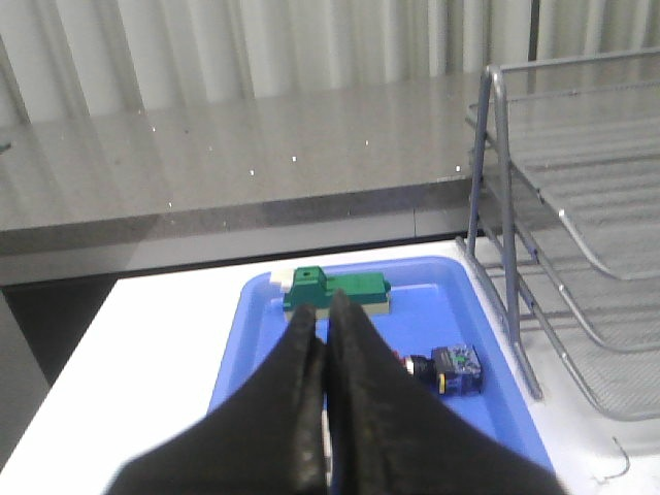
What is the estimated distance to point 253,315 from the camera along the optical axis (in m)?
0.564

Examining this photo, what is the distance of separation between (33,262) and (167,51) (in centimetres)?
67.6

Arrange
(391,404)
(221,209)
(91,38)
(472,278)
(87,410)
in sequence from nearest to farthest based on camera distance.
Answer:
(391,404) < (87,410) < (472,278) < (221,209) < (91,38)

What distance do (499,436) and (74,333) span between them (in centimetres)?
61.3

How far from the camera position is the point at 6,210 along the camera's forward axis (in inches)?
28.83

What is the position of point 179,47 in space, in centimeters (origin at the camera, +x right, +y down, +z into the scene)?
(-35.5, -41.6, 119.9)

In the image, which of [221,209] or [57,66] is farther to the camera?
[57,66]

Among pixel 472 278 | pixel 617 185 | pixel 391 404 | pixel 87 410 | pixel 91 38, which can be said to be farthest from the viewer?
pixel 91 38

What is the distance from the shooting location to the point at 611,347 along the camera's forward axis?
353 millimetres

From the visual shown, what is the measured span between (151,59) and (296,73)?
339 mm

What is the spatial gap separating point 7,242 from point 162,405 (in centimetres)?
36.3

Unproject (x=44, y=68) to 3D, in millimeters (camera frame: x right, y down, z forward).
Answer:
(-669, -365, 1193)

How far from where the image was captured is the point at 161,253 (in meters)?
0.698

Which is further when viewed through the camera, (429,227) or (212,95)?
(212,95)

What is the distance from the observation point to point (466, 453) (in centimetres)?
6.3

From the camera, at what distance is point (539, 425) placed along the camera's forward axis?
417 millimetres

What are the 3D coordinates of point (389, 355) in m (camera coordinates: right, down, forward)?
(0.011, 0.024, 0.093)

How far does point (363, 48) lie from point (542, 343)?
91.6 cm

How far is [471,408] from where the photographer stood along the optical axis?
1.430 feet

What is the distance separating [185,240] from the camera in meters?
0.688

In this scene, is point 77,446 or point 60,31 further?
point 60,31

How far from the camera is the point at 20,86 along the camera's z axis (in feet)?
3.931

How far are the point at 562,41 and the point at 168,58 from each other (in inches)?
37.12
